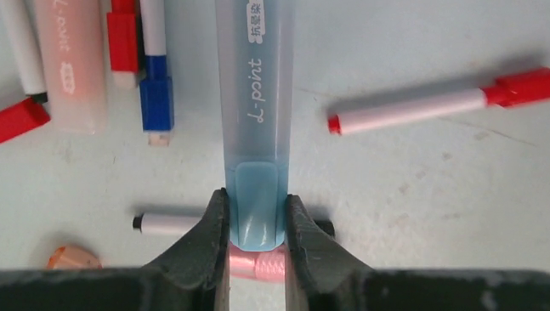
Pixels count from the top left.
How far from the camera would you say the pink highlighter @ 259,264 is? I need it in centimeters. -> Depth: 19.4 cm.
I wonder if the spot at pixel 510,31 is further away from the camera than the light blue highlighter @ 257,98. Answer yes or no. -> yes
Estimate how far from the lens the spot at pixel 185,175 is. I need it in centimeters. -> It's about 18.5 cm away.
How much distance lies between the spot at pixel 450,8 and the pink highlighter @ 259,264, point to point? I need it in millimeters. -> Approximately 153 mm.
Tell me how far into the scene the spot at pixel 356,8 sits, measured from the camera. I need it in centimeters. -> Its depth is about 15.8 cm.
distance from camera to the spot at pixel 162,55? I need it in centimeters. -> Depth: 15.3 cm.
